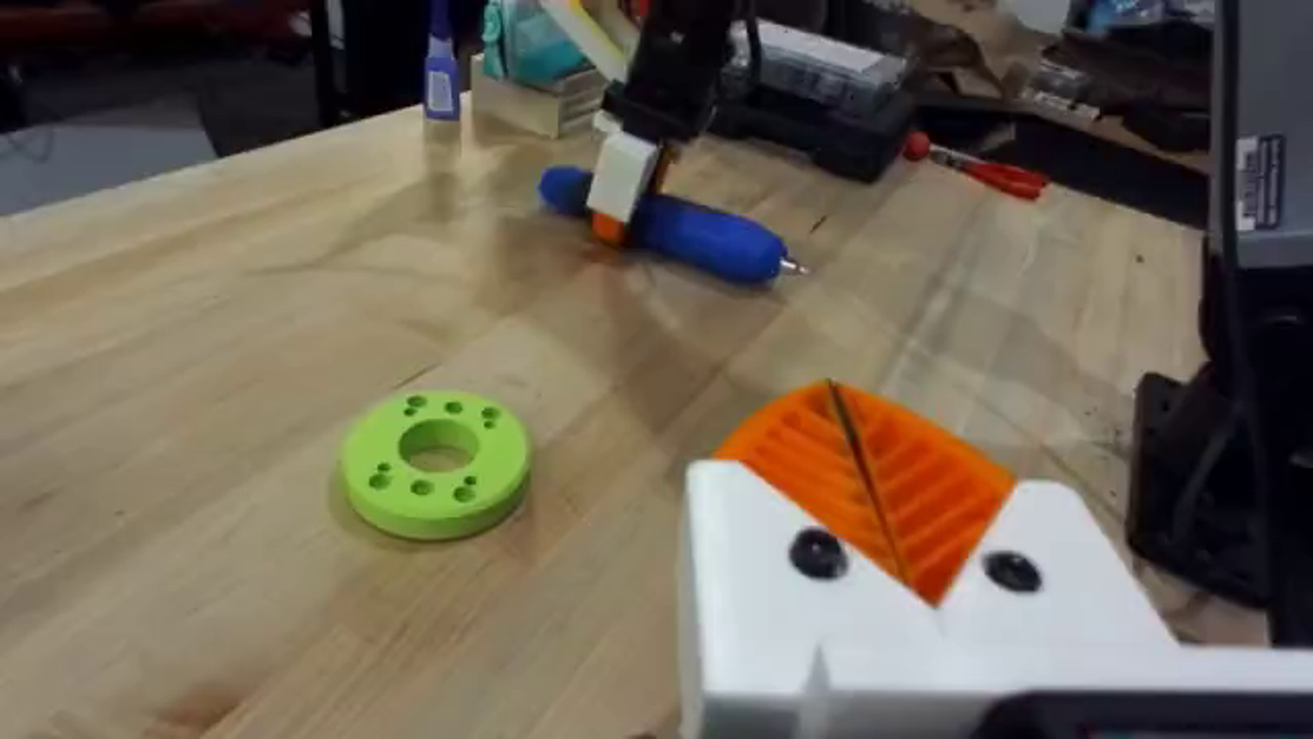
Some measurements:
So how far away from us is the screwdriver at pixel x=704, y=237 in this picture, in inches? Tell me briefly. The distance between the lens and the screwdriver at pixel x=704, y=237 is 21.8 inches.
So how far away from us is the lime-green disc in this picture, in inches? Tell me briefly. The distance between the lens and the lime-green disc is 13.3 inches.
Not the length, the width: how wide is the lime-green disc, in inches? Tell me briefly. The real width of the lime-green disc is roughly 3.3 inches.
